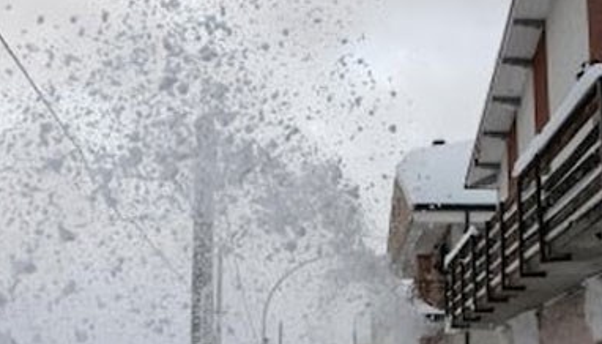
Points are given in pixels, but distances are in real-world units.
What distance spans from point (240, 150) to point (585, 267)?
5.17 meters

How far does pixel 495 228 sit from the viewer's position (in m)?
20.8

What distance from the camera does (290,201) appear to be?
20630mm

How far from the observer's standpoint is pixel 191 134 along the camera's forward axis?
1789 cm

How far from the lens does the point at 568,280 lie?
18.6 m

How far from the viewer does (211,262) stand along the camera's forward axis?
20419 millimetres

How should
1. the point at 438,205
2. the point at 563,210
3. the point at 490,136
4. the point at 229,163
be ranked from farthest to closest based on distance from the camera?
the point at 438,205 → the point at 490,136 → the point at 229,163 → the point at 563,210

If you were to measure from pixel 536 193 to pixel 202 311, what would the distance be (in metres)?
6.25

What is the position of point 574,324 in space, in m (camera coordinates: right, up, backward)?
(4.26, -2.37, -19.45)

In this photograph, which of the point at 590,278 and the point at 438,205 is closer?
the point at 590,278

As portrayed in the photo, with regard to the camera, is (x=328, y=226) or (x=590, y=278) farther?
(x=328, y=226)

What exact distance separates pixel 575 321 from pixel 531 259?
2253mm

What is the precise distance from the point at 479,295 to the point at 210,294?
4960mm

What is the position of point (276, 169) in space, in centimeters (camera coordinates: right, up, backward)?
(-38, 4, -1923)

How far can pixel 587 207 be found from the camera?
14072 millimetres

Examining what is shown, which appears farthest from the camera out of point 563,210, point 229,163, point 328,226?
point 328,226

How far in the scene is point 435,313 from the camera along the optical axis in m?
33.0

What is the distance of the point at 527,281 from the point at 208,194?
16.5ft

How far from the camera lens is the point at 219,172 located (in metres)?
18.7

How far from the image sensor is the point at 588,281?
1825 centimetres

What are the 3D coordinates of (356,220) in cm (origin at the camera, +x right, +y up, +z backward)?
(105, -90, -2343)

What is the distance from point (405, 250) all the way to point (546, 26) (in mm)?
22295

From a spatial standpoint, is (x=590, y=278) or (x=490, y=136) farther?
(x=490, y=136)
